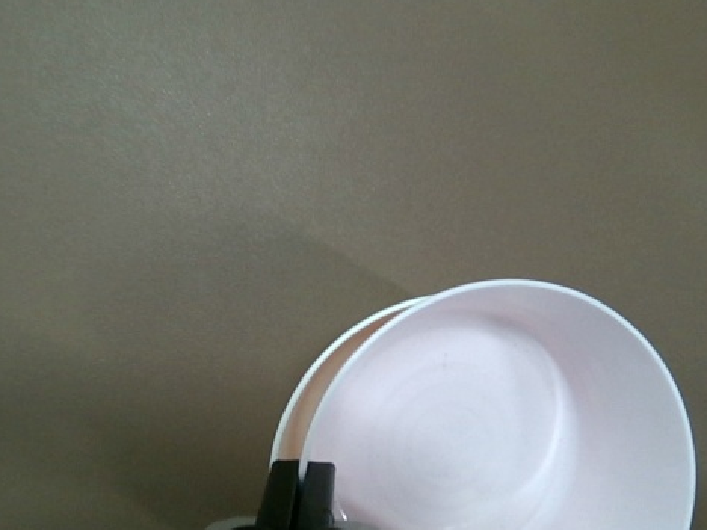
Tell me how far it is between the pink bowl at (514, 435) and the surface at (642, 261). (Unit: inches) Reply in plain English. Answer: Measured point to point, the pink bowl at (514, 435) and the surface at (642, 261) are 4.4 in apart.
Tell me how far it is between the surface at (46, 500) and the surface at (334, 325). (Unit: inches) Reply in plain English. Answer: Measured point to point, the surface at (46, 500) and the surface at (334, 325) are 4.9 in apart.
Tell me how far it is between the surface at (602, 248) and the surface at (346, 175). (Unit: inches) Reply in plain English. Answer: Measured point to point, the surface at (602, 248) and the surface at (346, 175) are 4.5 in apart.
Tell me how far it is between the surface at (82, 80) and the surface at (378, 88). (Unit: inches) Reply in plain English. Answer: Measured point to point, the surface at (82, 80) and the surface at (378, 88) are 4.4 in apart.
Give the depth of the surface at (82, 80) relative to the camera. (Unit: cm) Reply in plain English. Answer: Seen from the camera, the surface at (82, 80) lies at a depth of 21.4 cm.
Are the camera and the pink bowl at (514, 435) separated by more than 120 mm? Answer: yes
